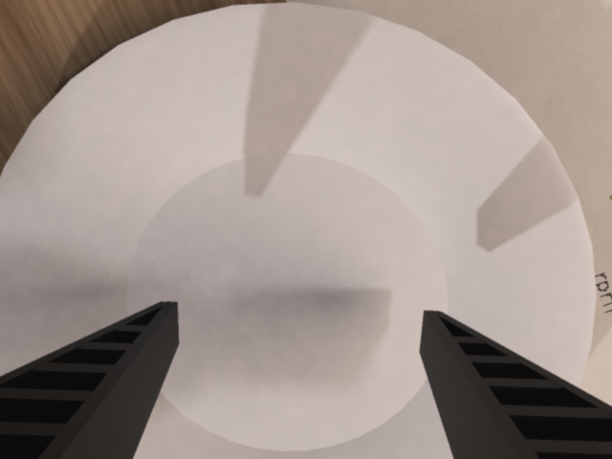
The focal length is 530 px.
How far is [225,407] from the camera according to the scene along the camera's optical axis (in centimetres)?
17.2

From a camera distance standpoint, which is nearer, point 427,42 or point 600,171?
point 427,42

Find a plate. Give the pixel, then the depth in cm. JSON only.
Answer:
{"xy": [293, 228], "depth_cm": 15.6}

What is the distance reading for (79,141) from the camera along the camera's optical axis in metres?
0.140

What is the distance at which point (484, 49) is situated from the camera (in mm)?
146

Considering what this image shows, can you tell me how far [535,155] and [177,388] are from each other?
0.416 ft

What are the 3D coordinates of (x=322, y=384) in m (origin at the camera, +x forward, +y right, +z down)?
(0.169, 0.005, 0.049)

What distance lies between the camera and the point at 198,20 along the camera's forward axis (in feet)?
0.426

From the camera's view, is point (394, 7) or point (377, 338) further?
point (377, 338)

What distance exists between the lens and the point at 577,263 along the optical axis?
14.5 centimetres

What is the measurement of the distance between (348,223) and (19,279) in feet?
0.311

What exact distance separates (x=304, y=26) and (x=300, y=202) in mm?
48

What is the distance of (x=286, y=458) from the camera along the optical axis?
0.175 meters

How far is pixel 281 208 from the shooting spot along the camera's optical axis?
154 millimetres

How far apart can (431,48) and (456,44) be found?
0.066 ft

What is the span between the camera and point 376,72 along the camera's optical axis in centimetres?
13.5

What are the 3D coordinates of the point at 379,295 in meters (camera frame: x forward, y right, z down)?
(0.161, 0.022, 0.020)
